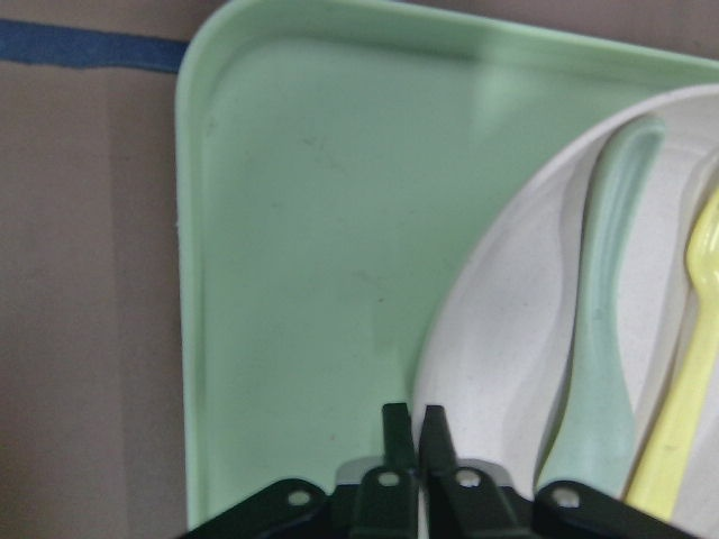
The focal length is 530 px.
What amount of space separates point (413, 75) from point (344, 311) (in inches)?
3.46

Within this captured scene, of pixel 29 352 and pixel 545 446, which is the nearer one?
pixel 29 352

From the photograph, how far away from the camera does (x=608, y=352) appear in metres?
0.20

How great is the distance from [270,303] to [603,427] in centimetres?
13.4

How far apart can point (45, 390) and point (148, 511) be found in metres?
0.06

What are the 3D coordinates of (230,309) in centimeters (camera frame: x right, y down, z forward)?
(-4.7, 1.4, 17.8)

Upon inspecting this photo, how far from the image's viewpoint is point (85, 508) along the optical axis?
6.87 inches

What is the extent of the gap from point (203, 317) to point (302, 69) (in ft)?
0.29

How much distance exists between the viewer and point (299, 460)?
0.654ft

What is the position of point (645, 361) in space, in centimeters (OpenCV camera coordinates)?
(11.2, 3.7, 21.2)

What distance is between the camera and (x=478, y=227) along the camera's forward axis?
20.8 centimetres

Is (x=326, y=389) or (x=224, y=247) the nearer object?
(x=224, y=247)

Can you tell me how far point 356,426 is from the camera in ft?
0.68

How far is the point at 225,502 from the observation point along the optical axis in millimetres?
191

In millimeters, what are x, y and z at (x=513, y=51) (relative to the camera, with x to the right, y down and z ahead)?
(54, -81, 195)

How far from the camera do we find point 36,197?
0.15 m

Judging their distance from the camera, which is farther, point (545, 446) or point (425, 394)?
point (545, 446)

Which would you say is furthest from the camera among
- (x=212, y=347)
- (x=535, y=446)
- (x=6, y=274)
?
(x=535, y=446)

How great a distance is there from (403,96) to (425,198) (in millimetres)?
37

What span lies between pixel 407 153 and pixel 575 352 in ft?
0.32

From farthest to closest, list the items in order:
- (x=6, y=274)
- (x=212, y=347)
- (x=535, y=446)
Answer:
(x=535, y=446) → (x=212, y=347) → (x=6, y=274)

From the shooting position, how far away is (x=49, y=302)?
0.16 metres

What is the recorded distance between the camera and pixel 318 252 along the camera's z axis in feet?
0.61
